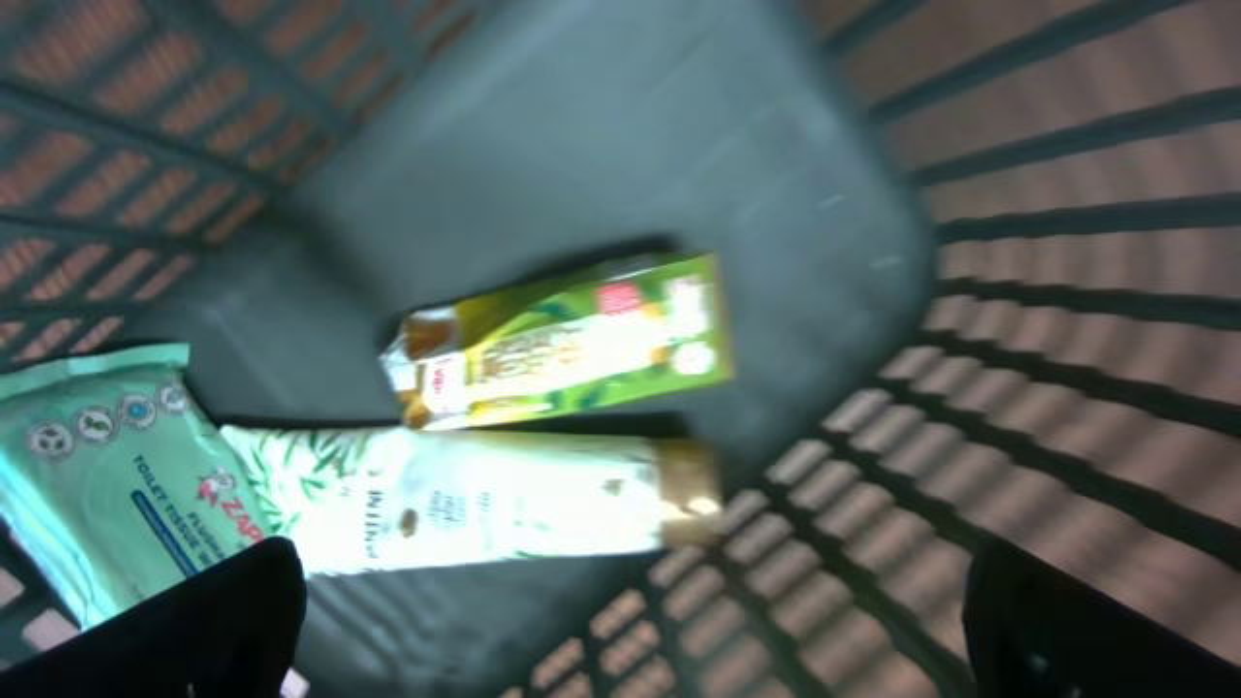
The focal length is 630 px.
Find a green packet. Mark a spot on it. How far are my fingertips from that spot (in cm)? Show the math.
Where the fingertips would meet: at (616, 574), depth ≈ 9.5 cm
Green packet: at (602, 338), depth ≈ 25.1 cm
Forward = object depth - fingertip depth = 25.1 - 9.5 = 15.6 cm
Right of the fingertips ≈ -0.7 cm
Down from the fingertips ≈ -3.9 cm
Distance = sqrt(forward^2 + right^2 + down^2) = sqrt(15.6^2 + (-0.7)^2 + (-3.9)^2) = 16.1 cm
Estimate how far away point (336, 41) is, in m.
0.192
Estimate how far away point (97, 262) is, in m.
0.198
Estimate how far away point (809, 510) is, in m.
0.263
